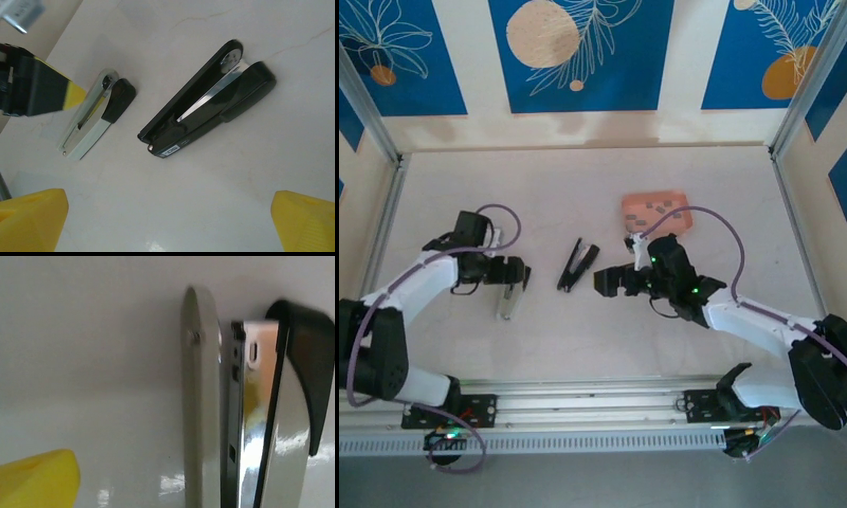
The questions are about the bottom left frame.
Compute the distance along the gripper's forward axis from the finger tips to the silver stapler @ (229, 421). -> 1.5 in.
